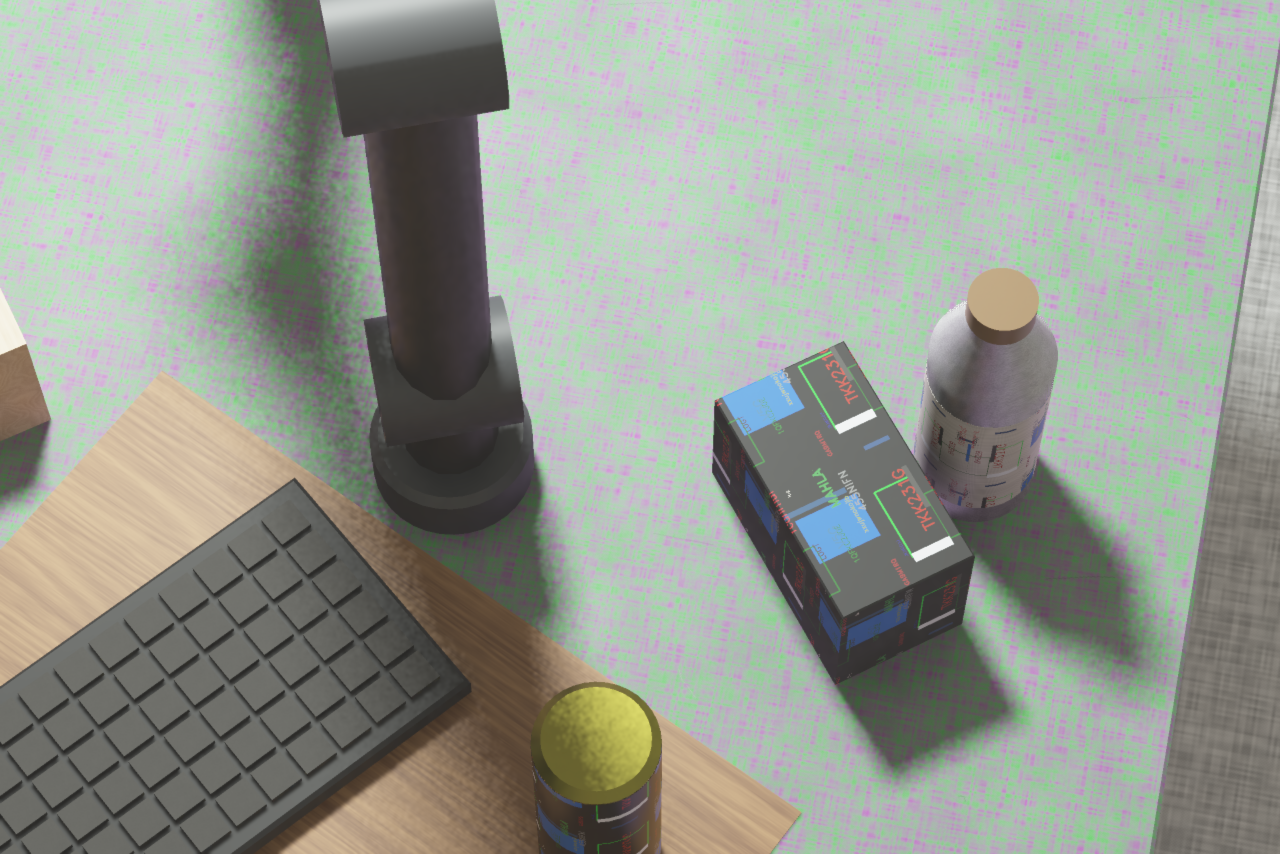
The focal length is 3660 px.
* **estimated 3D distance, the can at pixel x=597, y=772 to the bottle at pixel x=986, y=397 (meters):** 0.24
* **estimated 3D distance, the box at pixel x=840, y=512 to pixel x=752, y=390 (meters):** 0.07
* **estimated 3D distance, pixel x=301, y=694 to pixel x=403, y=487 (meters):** 0.10
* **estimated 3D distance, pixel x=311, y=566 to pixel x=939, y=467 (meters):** 0.28
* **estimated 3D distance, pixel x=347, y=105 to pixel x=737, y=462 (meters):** 0.38
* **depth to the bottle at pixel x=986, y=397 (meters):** 1.56
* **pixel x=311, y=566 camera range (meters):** 1.63
